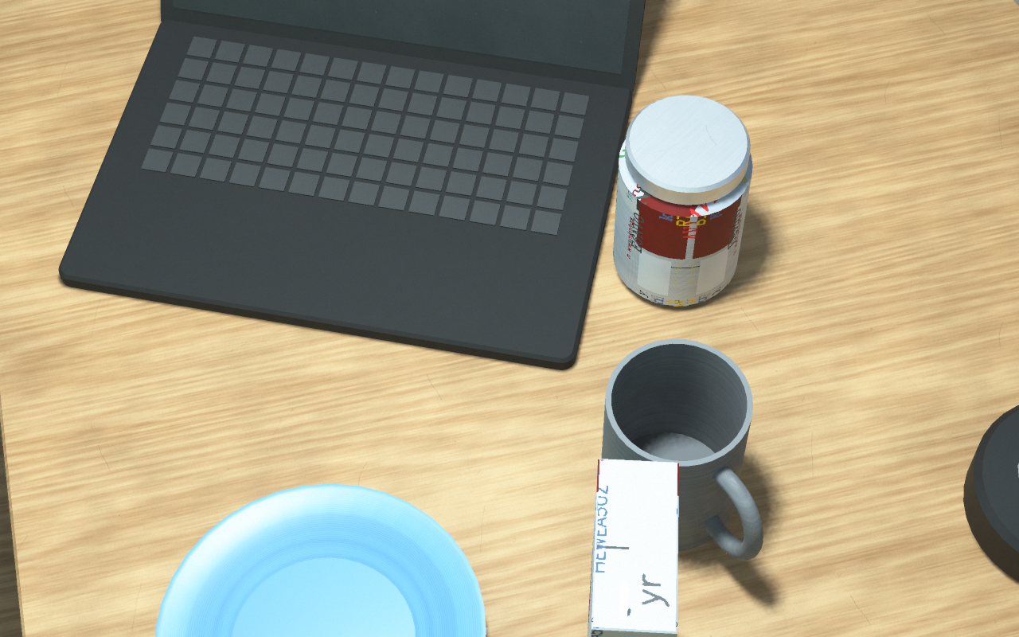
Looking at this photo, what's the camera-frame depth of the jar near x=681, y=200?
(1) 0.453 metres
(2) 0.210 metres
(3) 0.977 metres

3

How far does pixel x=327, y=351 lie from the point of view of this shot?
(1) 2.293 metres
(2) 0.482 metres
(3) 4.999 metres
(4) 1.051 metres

4

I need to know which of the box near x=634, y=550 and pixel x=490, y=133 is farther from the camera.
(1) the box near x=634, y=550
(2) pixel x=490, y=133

2

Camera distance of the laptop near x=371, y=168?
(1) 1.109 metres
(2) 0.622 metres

1

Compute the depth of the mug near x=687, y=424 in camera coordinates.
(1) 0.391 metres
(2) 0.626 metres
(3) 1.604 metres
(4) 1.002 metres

4

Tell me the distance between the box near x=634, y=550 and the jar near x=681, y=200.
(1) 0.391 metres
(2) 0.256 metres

2

